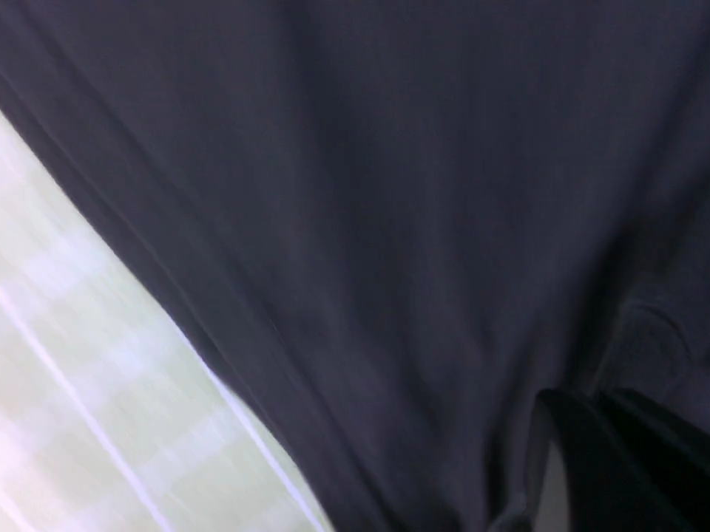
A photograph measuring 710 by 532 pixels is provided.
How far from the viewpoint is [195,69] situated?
0.764ft

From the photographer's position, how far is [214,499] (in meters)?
0.259

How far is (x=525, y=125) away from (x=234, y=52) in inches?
4.14

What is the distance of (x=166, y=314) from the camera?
24.9cm

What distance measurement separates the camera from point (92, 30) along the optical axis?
0.753ft

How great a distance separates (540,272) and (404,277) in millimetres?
49

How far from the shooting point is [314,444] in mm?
255

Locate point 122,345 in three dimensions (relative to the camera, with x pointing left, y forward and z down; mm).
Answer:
(89, 251, 30)

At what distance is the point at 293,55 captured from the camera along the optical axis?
0.232 meters

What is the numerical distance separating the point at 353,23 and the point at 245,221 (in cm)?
7.9

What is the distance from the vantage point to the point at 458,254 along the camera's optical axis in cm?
24.7

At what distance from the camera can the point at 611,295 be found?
0.251 metres

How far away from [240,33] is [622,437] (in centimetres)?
18.6

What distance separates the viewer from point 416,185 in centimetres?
24.2

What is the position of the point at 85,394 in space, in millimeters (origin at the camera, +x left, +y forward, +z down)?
(104, 254, 50)

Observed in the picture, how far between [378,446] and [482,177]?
10.8 centimetres

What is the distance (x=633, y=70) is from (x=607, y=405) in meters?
0.162

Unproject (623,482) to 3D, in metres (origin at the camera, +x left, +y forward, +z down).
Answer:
(-0.036, 0.091, 0.029)
